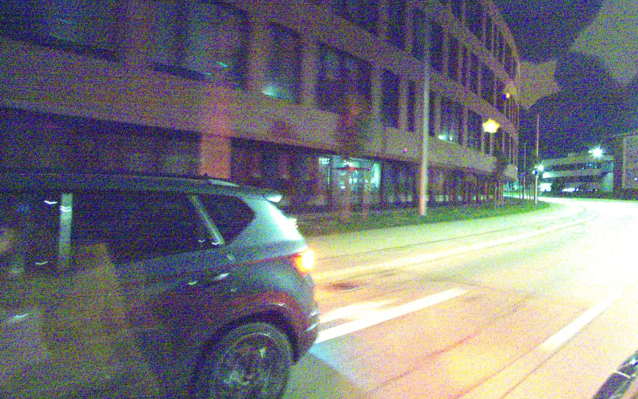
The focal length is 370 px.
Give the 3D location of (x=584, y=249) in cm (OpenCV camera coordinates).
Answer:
(684, 123, 955)

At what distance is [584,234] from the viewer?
502 inches

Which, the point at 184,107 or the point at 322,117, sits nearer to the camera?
the point at 184,107

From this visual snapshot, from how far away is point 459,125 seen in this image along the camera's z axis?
2661 centimetres

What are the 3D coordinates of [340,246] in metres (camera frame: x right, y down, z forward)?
(0.49, 1.04, 8.65)

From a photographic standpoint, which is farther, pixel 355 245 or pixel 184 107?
pixel 184 107

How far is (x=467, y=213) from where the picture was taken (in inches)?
752

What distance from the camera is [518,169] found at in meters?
43.6

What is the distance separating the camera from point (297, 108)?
15023 millimetres

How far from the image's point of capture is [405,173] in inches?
959

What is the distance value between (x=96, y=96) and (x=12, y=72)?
181cm

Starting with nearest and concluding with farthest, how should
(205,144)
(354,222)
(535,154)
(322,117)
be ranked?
(354,222)
(205,144)
(322,117)
(535,154)

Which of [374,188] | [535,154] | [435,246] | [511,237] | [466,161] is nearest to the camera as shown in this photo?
[435,246]

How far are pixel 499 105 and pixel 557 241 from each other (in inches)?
1031

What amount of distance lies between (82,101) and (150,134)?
3049 millimetres

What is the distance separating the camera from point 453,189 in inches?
1194

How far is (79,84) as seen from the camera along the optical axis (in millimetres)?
10174

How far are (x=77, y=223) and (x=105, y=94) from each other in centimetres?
947

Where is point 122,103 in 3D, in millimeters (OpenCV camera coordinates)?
(-5687, -2686, 10866)

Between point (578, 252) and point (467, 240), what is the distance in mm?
2560

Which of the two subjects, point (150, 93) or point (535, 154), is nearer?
point (150, 93)

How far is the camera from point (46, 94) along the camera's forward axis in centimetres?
971

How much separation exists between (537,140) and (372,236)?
3951 centimetres
